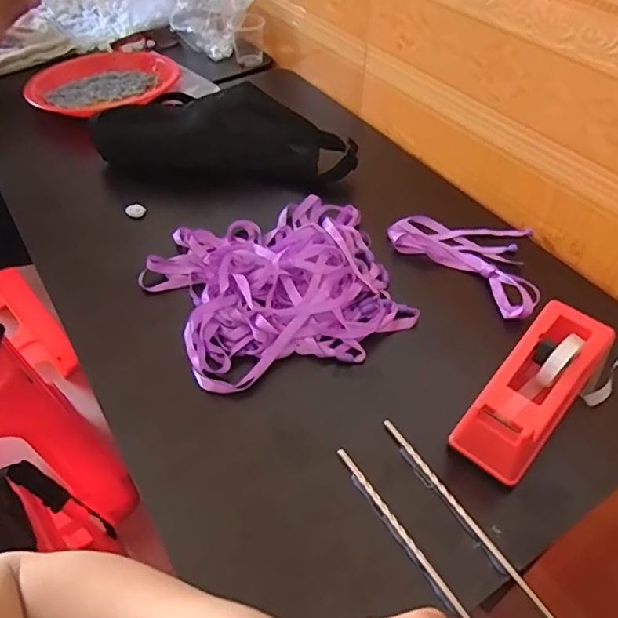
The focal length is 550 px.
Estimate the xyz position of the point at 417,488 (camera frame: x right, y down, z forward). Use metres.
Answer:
(0.087, 0.143, 0.438)

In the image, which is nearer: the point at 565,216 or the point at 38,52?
the point at 565,216

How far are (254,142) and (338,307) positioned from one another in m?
0.330

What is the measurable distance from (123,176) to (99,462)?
69.2cm

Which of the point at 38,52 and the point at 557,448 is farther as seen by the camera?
the point at 38,52

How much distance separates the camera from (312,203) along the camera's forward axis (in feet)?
2.212

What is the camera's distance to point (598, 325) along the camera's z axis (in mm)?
466

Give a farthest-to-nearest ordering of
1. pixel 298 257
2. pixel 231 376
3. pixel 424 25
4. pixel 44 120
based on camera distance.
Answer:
pixel 44 120 > pixel 424 25 > pixel 298 257 > pixel 231 376

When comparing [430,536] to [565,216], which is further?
[565,216]

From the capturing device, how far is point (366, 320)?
0.552 metres

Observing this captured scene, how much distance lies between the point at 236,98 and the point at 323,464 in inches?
20.30

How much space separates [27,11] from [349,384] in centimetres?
102.2

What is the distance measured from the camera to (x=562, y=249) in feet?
2.083

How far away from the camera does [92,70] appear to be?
0.963m

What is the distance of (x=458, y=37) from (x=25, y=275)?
42.60 inches

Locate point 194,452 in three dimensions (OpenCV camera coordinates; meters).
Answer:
(-0.097, 0.120, 0.461)

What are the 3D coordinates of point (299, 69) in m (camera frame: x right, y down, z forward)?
(-0.017, -0.442, 1.010)

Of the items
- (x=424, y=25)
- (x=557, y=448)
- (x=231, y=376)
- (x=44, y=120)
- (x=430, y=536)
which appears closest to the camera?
(x=430, y=536)

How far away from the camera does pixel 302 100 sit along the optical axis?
0.984 meters

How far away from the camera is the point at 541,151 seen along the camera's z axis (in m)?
0.616

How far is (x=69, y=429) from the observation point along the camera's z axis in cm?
107.4

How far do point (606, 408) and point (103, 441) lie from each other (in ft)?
3.591

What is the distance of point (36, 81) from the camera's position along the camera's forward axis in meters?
0.938
